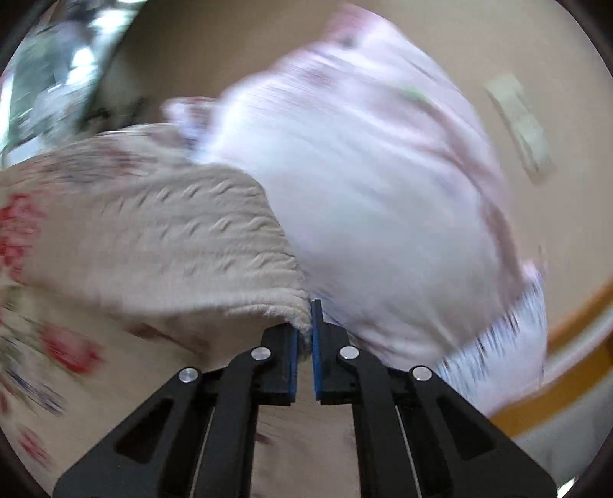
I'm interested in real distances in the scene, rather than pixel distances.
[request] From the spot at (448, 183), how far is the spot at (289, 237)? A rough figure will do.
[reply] 0.19 m.
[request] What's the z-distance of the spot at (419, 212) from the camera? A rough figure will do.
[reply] 0.23 m.
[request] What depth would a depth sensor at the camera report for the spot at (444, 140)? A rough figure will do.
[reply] 0.21 m.
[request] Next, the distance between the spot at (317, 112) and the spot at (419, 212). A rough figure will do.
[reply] 0.15 m.
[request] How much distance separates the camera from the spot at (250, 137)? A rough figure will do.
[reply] 0.23 m.
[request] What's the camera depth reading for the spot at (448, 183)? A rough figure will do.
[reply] 0.22 m.
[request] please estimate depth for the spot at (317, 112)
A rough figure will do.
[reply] 0.22 m.
